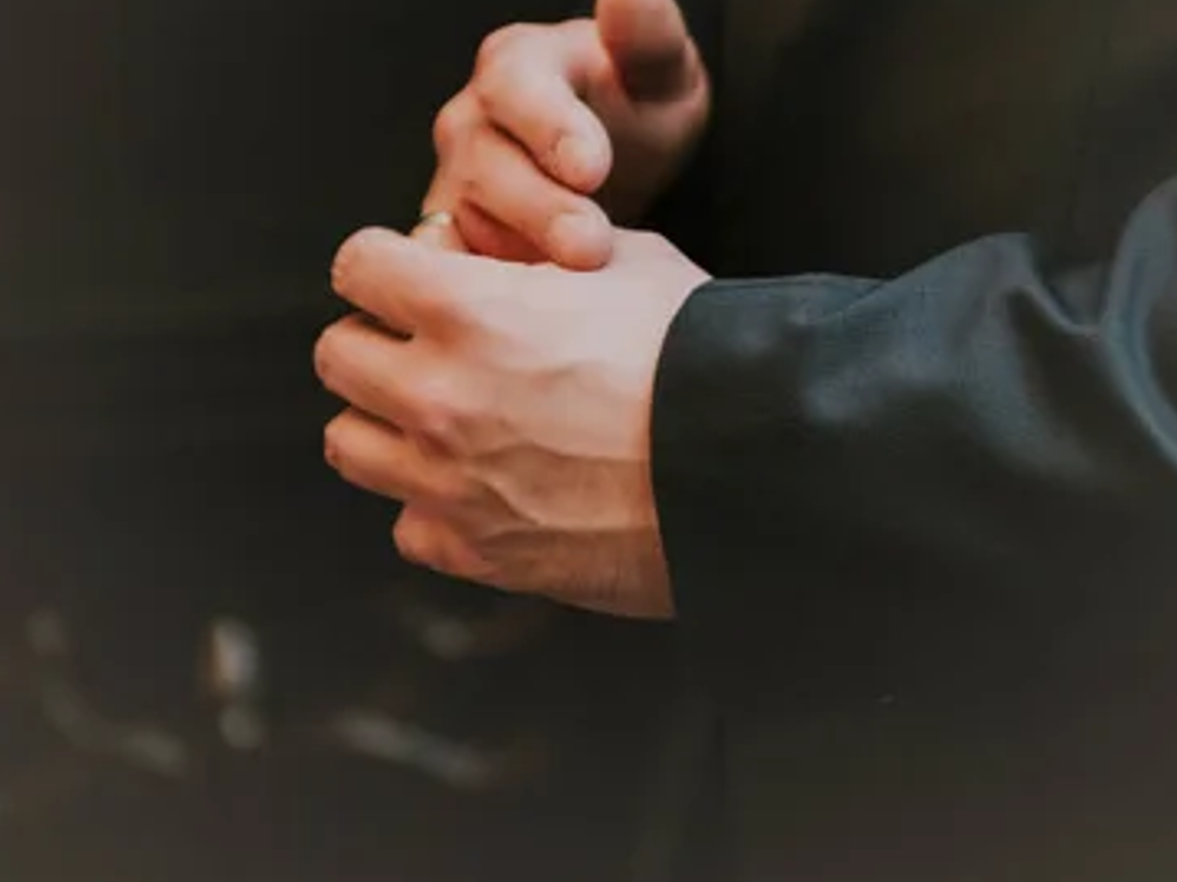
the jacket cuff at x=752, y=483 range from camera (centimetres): 74
